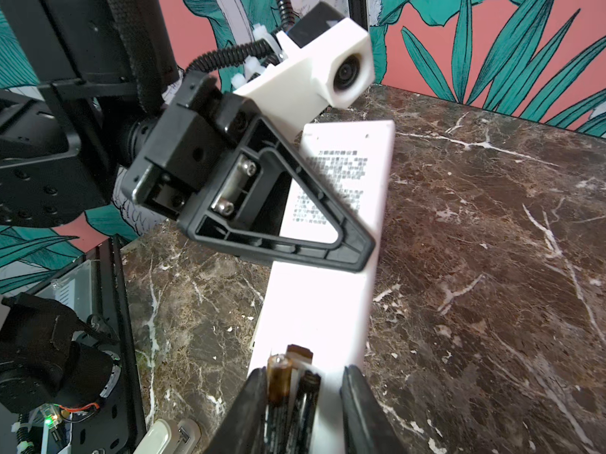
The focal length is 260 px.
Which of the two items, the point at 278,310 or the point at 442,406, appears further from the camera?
the point at 442,406

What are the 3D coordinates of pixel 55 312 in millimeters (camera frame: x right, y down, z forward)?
(-276, 89, 280)

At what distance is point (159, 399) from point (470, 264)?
41.7 cm

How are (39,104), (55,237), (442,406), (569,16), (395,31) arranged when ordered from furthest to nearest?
(395,31)
(55,237)
(569,16)
(442,406)
(39,104)

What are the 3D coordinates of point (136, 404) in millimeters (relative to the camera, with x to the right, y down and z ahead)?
(-211, 210, 315)

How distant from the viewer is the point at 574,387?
0.220 m

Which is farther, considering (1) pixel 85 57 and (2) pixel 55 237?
(2) pixel 55 237

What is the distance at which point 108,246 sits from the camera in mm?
544

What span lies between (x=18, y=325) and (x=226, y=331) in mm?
205

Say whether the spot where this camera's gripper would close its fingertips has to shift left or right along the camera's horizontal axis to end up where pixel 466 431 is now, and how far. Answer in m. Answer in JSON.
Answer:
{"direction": "right", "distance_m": 0.146}

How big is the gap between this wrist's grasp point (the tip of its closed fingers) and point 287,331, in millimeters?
21

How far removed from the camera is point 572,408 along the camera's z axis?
0.212 meters

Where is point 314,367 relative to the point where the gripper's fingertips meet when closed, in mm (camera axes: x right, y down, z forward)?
(6, 0, 9)

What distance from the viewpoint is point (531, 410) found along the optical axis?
8.58 inches

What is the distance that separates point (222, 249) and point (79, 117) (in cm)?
12.4

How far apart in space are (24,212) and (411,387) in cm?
33.6

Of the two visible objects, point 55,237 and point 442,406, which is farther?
point 55,237

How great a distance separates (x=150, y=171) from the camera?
0.111m

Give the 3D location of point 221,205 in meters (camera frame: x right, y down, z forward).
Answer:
(-0.038, -0.009, 0.119)

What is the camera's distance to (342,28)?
0.140 meters

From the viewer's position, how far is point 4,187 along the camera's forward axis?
14.3cm

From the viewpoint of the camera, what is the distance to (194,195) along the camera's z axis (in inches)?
4.88

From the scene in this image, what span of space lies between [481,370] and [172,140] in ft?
1.030

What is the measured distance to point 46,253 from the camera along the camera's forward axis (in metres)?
0.517

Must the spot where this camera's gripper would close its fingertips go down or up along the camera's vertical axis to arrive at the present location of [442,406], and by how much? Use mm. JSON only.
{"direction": "down", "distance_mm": 105}

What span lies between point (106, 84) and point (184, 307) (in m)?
0.321

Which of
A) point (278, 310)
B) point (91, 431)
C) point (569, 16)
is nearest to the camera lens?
point (278, 310)
